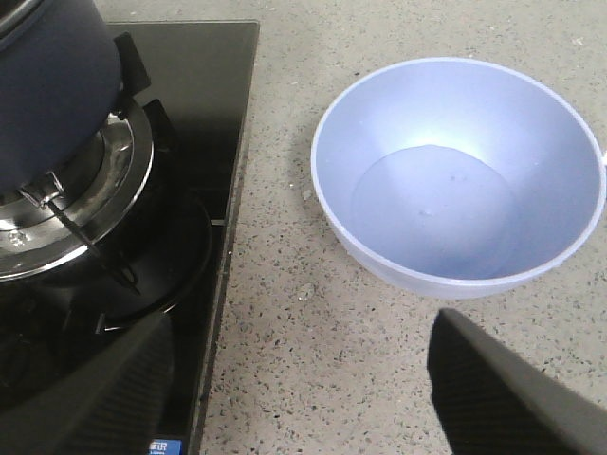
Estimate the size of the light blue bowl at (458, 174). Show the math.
Actual span: about 14.6 cm
Edge pixels: (336, 233), (577, 113)
Apparent span = sqrt((577 - 336)^2 + (233 - 113)^2) = 269 px
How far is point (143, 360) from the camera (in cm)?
9.4
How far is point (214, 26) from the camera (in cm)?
42.2
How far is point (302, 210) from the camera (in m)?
0.318
